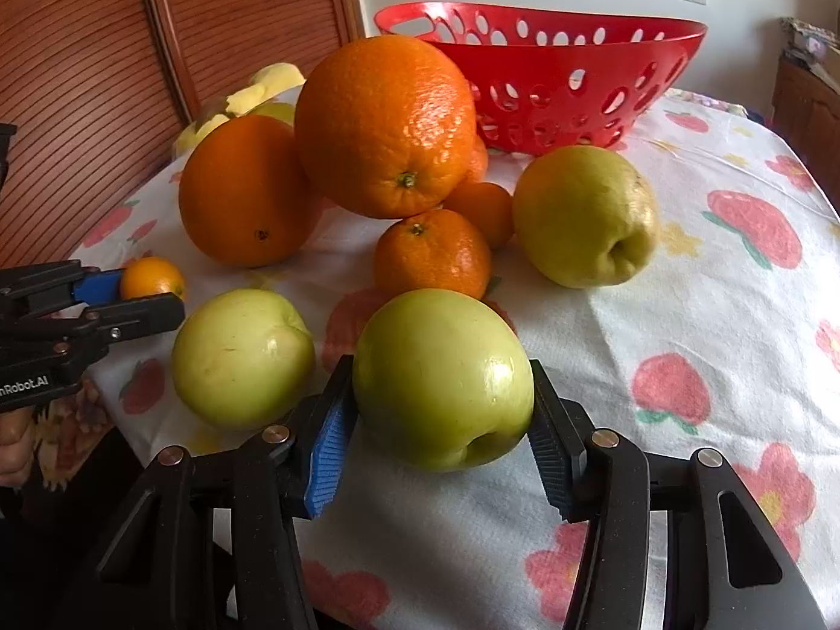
What distance is there between the mandarin at 387,110 and the green apple at 440,375?
(1) 0.04 m (2) 0.08 m
2
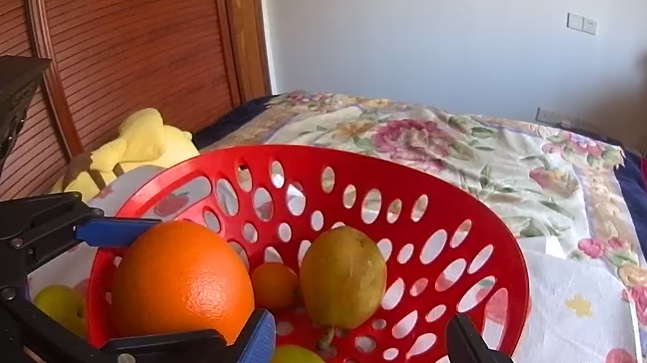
What distance is there between the basket at 453,258 and the orange at 180,279?
(1) 0.29 m (2) 0.16 m
2
